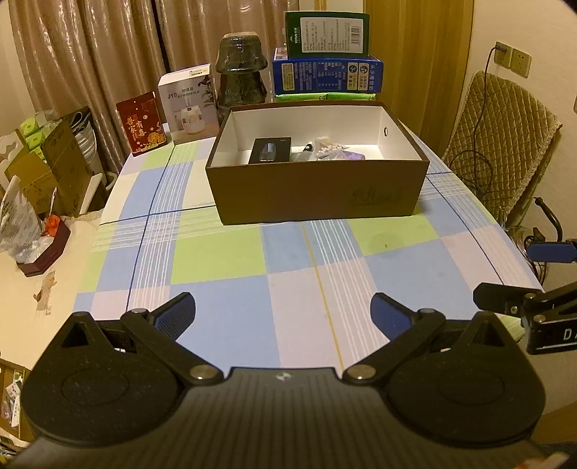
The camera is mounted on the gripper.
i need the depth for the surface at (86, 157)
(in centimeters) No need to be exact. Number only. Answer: 124
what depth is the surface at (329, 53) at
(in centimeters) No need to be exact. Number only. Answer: 55
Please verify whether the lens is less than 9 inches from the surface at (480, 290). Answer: Yes.
